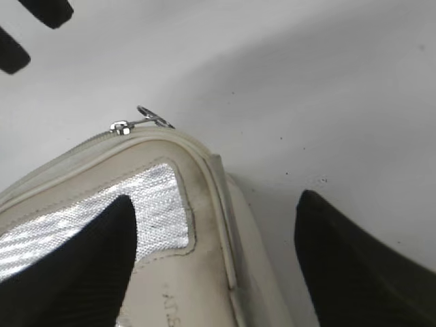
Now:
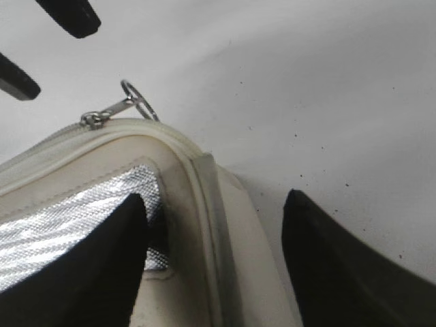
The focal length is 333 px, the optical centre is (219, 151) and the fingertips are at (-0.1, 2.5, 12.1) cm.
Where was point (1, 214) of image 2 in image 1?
[39, 208]
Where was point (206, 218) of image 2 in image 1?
[219, 204]
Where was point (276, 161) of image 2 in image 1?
[265, 161]
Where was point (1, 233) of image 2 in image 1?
[40, 224]
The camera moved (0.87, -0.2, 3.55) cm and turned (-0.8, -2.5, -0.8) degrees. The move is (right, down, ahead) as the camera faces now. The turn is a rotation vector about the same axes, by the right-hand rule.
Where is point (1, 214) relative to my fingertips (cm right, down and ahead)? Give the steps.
Same point in image 1: (39, 208)
Lens distortion: small
Corrected for the turn = (39, 208) rotated by (0.8, 2.5, 0.8) degrees = (57, 200)
Shift in x = 57 - 1 = 56 px
Pixels from centre = 57 - 219 = -162 px
Depth = (focal length * move right - pixels from centre * move ahead) / shift = (333 * 0.87 - (-162) * 3.55) / 56 = (289.71 - (-575.1)) / 56 = 864.81 / 56 = 15.4 cm
Right of the camera = (x - centre x) * depth / focal length = (1 - 219) * 15.4 / 333 = -10.1 cm
Down from the camera = (y - centre y) * depth / focal length = (214 - 151) * 15.4 / 333 = 2.9 cm
Offset = (right, down, depth) - fingertips = (-10.1, 2.9, 15.4) - (-0.1, 2.5, 12.1) = (-10.0, 0.4, 3.3) cm
Is that point where the fingertips would close? no
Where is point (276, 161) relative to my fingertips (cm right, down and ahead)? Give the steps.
Same point in image 1: (265, 161)
Lens distortion: small
Corrected for the turn = (265, 161) rotated by (0.8, 2.5, 0.8) degrees = (280, 157)
Shift in x = 280 - 276 = 4 px, too small to triangulate
Estimated depth ≈ 23.9 cm
Right of the camera = (x - centre x) * depth / focal length = (276 - 219) * 23.9 / 333 = 4.1 cm
Down from the camera = (y - centre y) * depth / focal length = (161 - 151) * 23.9 / 333 = 0.7 cm
Offset = (right, down, depth) - fingertips = (4.1, 0.7, 23.9) - (-0.1, 2.5, 12.1) = (4.2, -1.8, 11.8) cm
Is that point where the fingertips would close? no
